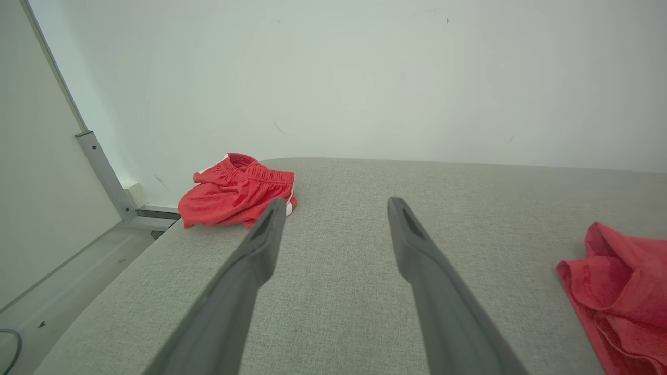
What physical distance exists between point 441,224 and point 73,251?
0.988 m

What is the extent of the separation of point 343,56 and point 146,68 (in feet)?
1.809

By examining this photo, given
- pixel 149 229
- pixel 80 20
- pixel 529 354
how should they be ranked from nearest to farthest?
1. pixel 529 354
2. pixel 80 20
3. pixel 149 229

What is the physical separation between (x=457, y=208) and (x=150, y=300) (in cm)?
37.2

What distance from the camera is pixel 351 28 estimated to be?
544 mm

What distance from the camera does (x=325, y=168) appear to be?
0.477 meters

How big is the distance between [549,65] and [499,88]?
10.1cm

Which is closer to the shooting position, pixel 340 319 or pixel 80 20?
pixel 340 319

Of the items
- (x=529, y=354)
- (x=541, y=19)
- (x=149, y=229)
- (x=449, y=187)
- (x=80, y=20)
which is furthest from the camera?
(x=149, y=229)

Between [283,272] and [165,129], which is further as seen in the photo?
[165,129]

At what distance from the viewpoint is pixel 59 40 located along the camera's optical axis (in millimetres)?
648

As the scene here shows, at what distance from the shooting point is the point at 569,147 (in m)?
0.570

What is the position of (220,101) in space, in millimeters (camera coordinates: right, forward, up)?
(-310, 685, 267)

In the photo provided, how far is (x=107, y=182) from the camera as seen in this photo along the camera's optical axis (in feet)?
2.515

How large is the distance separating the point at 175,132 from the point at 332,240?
2.338 feet

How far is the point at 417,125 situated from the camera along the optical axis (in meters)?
0.617

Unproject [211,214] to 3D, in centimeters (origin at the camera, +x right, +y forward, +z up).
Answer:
(-15.3, 31.4, -2.0)

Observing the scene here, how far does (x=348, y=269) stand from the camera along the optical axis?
0.264 meters

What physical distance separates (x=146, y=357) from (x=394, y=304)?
0.219 metres

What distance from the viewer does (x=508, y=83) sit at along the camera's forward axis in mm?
535

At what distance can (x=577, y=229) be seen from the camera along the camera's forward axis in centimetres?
28.1

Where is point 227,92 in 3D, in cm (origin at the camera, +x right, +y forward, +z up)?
(-28.2, 66.8, 28.5)

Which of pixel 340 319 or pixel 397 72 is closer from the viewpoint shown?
pixel 340 319
